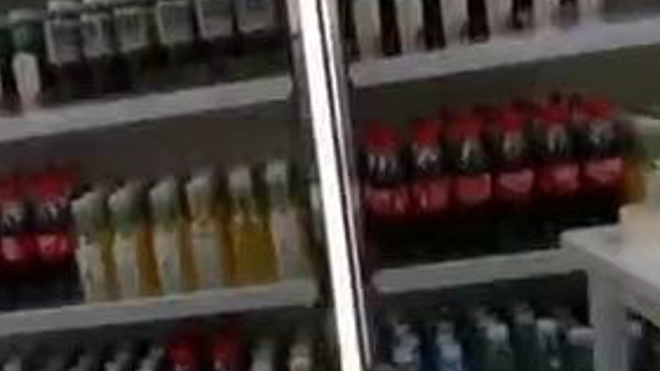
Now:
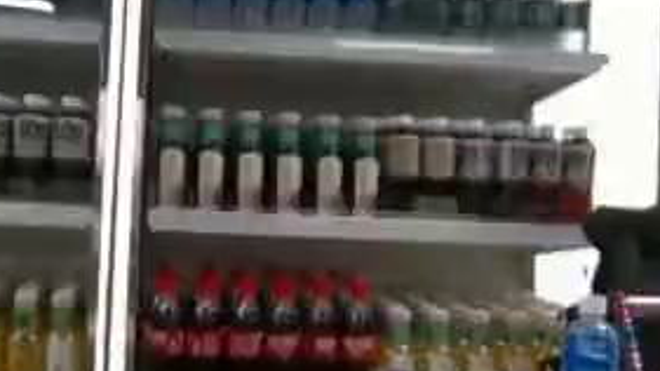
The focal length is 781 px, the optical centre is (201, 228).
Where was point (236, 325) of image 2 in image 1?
[462, 171]
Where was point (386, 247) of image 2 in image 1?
[626, 55]
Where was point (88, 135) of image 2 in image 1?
[272, 1]
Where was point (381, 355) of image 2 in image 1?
[633, 176]
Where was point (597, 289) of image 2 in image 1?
out of view
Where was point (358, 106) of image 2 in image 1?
out of view
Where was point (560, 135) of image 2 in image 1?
out of view
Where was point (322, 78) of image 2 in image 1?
out of view
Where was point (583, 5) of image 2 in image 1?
out of view
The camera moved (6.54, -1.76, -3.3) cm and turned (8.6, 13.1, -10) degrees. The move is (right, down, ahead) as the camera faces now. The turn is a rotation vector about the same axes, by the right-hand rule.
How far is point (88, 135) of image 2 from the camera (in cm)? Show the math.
Match in image 1: (272, 1)
Lens distortion: small
Without the rotation = (272, 1) rotated by (-8.6, -13.1, 10) degrees = (121, 123)
Disparity in x = 121 - 88 = 33 px
Pixels from centre = 121 - 201 = -80 px
Depth = (focal length · move right - pixels from centre · move ahead) / disparity = (781 · 6.54 - (-80) · (-3.3)) / 33 = (5107.74 - 264) / 33 = 4843.74 / 33 = 146.8 cm
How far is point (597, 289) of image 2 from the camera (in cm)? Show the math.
Match in image 1: out of view, so can't triangulate
Depth ≈ 124.3 cm
